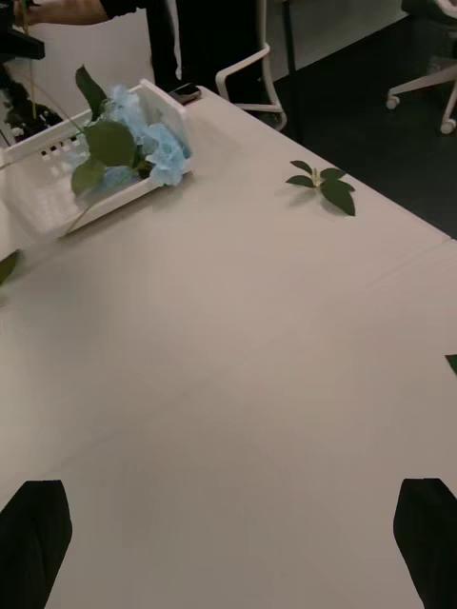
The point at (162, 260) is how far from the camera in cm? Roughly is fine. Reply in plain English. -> Roughly 62 cm.
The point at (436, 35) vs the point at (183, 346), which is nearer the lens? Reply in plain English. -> The point at (183, 346) is closer to the camera.
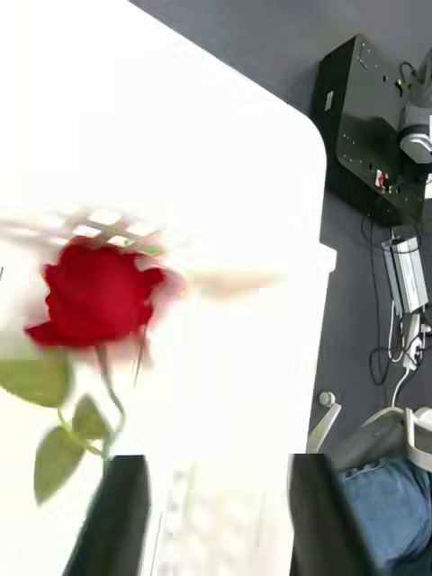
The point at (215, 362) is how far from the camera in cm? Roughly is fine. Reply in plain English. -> Roughly 32 cm.
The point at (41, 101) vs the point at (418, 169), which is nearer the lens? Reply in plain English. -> The point at (41, 101) is closer to the camera.
